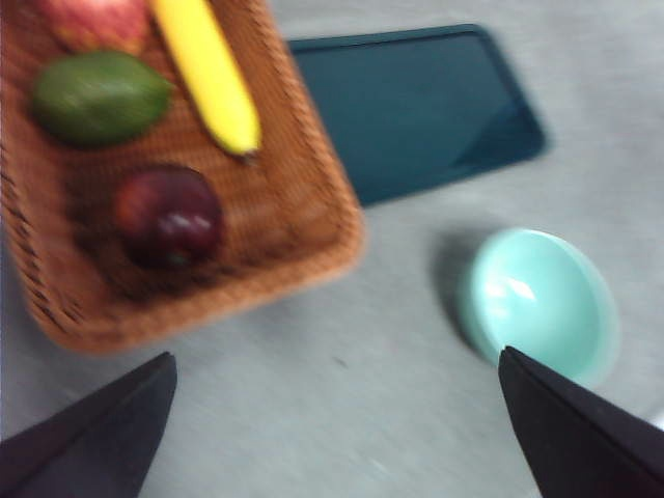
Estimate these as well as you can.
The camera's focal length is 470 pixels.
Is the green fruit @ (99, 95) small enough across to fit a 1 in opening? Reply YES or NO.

NO

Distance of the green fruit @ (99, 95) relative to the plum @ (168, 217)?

Looks like 3.5 in.

